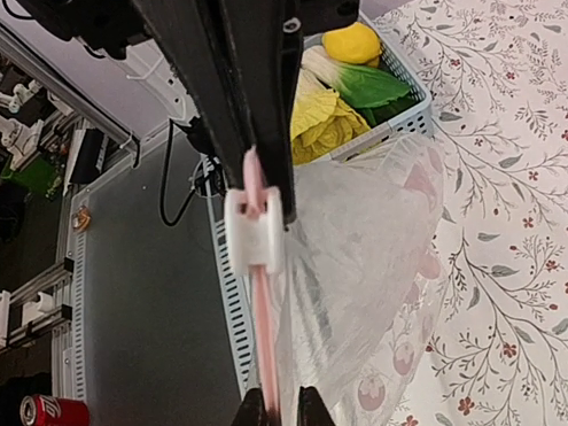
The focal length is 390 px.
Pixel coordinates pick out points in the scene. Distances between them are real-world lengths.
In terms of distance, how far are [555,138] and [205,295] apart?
535 millimetres

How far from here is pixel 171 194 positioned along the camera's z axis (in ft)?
2.296

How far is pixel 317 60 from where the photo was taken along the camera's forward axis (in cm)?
58.7

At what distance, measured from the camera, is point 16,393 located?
30.32 inches

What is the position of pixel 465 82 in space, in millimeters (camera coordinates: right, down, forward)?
(267, -190, 511)

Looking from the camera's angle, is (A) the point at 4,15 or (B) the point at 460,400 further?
(A) the point at 4,15

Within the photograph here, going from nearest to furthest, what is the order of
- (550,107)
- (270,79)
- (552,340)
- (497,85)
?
(270,79), (552,340), (550,107), (497,85)

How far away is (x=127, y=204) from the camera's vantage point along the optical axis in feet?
2.475

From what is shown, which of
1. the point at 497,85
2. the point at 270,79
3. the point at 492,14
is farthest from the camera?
the point at 492,14

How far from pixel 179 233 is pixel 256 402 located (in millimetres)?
590

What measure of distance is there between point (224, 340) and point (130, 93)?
517 millimetres

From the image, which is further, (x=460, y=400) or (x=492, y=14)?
(x=492, y=14)

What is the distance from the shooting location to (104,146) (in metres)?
0.862

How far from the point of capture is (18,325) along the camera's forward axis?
0.778 m

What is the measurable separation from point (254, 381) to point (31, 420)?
38.4 cm

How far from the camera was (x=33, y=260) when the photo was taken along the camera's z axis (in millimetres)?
2367

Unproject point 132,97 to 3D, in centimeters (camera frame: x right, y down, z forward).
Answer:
(-30.7, -23.4, 72.9)

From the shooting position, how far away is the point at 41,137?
113.8cm

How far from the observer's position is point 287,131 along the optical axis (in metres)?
0.086

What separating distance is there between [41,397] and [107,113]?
56.5 centimetres

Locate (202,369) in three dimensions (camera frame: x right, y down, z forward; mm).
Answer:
(-114, 220, 514)

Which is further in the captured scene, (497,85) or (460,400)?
(497,85)

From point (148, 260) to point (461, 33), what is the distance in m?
0.657
